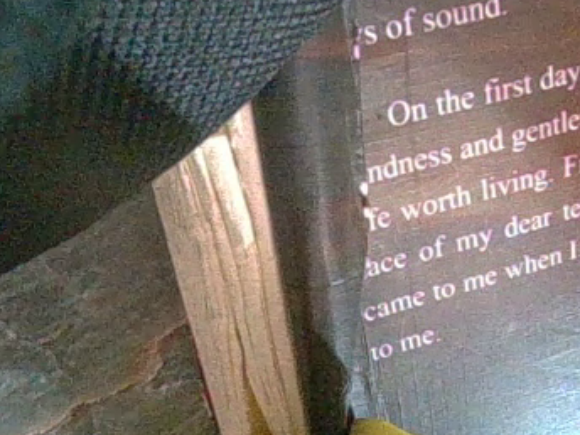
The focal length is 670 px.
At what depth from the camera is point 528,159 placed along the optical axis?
0.092 meters

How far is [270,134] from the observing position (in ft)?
0.258

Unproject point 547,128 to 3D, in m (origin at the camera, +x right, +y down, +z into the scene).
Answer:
(0.036, -0.012, 0.091)

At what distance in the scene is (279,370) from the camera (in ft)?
0.289

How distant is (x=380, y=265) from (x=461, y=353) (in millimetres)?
22

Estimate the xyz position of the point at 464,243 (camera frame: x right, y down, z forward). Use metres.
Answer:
(0.025, 0.004, 0.095)

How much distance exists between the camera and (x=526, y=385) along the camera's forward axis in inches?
4.24

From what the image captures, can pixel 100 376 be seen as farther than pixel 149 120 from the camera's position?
Yes

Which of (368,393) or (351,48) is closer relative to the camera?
(351,48)

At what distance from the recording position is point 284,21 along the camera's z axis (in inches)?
2.82

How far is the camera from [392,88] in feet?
0.275

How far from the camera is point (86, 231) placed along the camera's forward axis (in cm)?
8.7

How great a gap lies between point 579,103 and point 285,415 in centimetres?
5.9

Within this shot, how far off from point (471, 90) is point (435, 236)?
21 millimetres

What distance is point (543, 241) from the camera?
3.85 inches

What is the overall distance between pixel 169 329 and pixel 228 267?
17 millimetres

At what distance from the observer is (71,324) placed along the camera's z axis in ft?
0.297

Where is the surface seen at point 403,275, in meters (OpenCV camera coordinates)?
(0.016, 0.008, 0.095)
